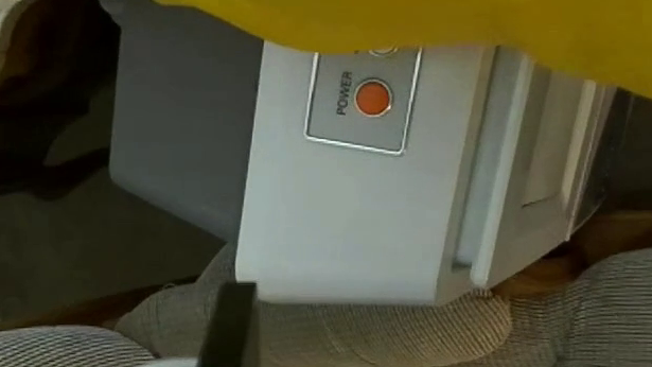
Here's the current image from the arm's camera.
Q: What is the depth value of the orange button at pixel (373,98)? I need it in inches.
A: about 14.2 inches
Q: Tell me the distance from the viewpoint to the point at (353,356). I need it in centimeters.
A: about 64.8 centimeters
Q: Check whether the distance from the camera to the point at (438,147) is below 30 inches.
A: yes
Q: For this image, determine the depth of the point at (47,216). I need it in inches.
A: about 58.8 inches
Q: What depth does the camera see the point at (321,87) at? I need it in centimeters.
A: about 36.3 centimeters
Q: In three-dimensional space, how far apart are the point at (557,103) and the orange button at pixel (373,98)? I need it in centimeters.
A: about 11.4 centimeters
